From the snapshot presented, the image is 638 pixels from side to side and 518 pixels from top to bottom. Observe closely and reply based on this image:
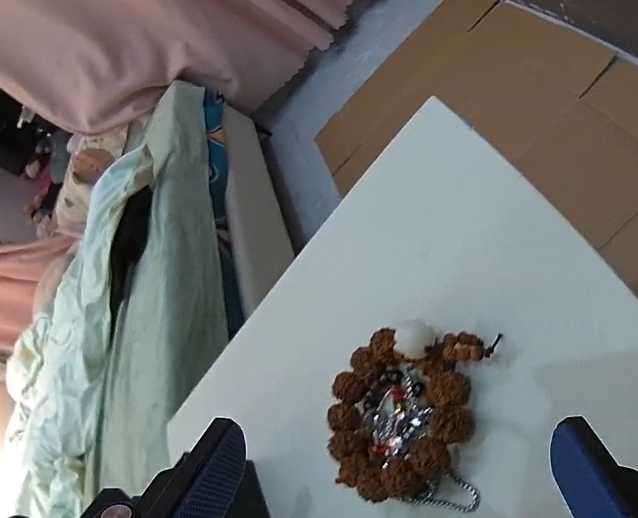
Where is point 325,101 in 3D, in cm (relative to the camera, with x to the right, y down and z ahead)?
(0.9, -52.8, 144.2)

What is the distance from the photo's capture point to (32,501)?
0.978 meters

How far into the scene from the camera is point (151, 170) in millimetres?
930

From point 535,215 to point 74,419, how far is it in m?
0.914

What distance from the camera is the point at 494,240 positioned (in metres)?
0.210

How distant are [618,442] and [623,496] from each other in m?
0.086

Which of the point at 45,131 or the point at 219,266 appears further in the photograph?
the point at 45,131

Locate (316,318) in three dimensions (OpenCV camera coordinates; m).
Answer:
(-0.002, 0.041, 0.308)

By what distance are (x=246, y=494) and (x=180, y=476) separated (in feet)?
0.766

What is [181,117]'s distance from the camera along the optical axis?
120.3 cm

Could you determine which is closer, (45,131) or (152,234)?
(152,234)

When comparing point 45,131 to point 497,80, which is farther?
point 45,131

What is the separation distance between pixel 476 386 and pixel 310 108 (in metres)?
1.438

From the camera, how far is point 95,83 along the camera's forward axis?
133.0 cm

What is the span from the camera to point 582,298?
16.1 centimetres

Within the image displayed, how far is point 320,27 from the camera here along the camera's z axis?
1.438 meters

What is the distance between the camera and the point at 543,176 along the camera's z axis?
0.687 metres

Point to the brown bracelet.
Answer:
(400, 415)
